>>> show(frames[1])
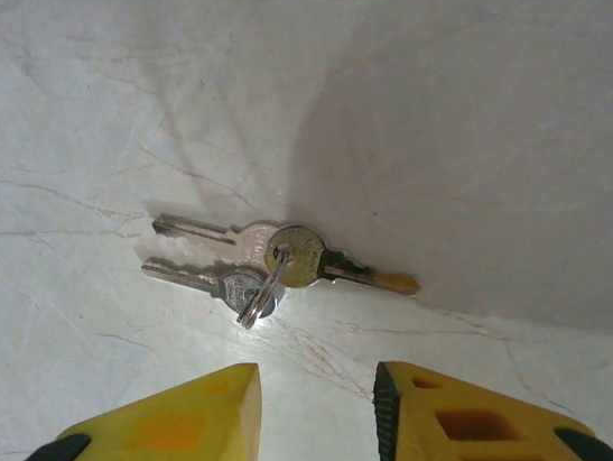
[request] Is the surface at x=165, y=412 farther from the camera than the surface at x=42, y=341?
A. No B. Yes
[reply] A
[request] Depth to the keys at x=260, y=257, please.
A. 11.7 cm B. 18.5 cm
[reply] A
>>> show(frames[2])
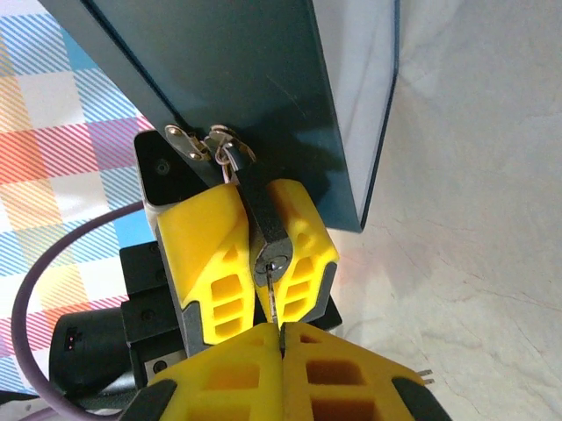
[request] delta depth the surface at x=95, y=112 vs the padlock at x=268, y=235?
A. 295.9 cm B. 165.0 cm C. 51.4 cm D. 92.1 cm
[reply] C
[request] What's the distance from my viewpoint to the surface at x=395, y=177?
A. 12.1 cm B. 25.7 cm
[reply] B
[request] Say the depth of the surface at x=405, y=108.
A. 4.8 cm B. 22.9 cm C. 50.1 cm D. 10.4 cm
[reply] B
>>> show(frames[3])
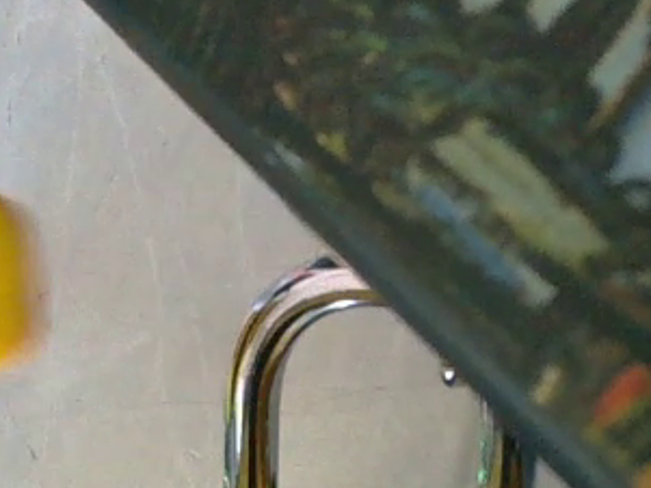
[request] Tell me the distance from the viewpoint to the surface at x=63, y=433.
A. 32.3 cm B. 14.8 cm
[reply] B
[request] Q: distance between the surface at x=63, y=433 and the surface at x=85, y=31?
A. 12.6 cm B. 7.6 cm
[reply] B
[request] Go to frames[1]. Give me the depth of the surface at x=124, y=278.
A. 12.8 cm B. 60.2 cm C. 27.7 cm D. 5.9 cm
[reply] A
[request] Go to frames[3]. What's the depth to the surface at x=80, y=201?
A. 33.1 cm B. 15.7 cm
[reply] B
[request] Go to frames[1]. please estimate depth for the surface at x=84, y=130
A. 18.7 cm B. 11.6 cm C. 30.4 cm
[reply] B
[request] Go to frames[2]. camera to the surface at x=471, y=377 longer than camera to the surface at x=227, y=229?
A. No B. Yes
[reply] B
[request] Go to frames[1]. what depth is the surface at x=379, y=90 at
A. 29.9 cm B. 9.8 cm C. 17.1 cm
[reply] B
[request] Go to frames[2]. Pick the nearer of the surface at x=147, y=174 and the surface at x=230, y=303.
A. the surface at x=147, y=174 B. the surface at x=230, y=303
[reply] B
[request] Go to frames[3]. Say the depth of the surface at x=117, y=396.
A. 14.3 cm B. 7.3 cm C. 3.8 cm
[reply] A
